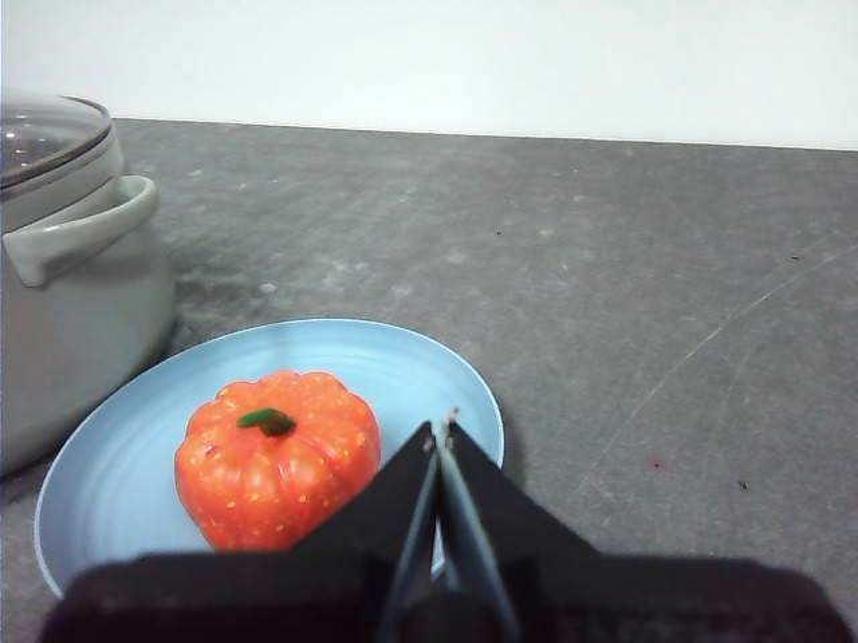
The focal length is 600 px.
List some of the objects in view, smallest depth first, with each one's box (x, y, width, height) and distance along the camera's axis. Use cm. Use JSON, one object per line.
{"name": "orange toy pumpkin", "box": [174, 370, 207, 181], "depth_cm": 22.2}
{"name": "light blue plate", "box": [35, 319, 469, 277], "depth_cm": 27.5}
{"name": "gray pot", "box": [0, 90, 174, 384], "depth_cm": 28.3}

